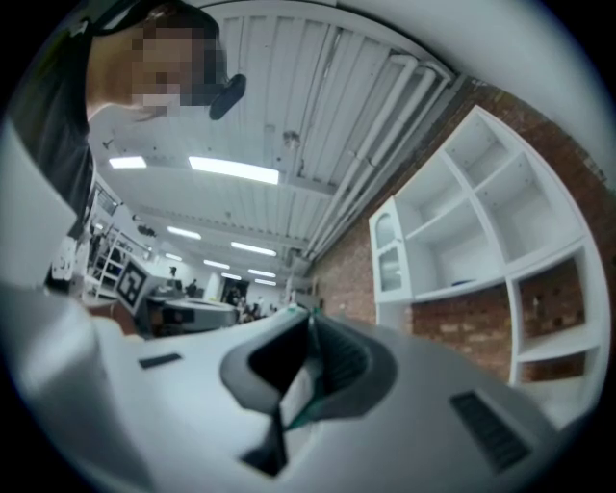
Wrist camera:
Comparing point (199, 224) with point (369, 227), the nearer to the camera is point (369, 227).
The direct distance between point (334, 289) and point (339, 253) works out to 0.62 m.
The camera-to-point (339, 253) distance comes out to 2.53 m.
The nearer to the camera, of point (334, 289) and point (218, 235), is point (334, 289).
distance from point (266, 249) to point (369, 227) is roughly 2.84 m
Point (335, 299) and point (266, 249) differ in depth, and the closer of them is point (335, 299).
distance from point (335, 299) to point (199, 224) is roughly 3.81 m
